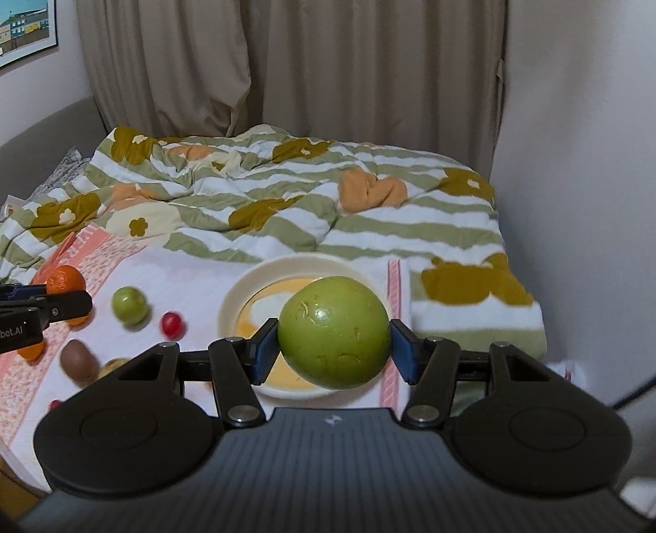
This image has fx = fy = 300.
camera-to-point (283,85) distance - 1249 millimetres
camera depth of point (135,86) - 1217 millimetres
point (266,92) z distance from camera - 1271 millimetres
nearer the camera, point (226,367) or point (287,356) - point (226,367)
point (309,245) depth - 757 millimetres
